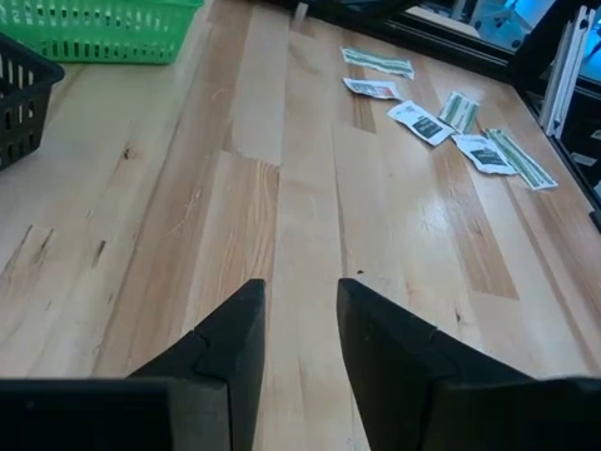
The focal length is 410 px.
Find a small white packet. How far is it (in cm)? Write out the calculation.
Position in the image: (407, 113)
Edges: (396, 106), (444, 138)
Span in the image = √((444 - 396)² + (138 - 106)²) = 58 px
Real span ≈ 5.7 cm
Distance = focal length · real span / span in the image = 410 · 5.7 / 58 = 40.3 cm
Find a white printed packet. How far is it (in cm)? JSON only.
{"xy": [380, 89], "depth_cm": 42.5}
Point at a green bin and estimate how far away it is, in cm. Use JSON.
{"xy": [77, 30], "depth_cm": 28.5}
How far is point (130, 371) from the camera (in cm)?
17.9
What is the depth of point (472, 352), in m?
0.066
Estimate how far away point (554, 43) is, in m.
0.500
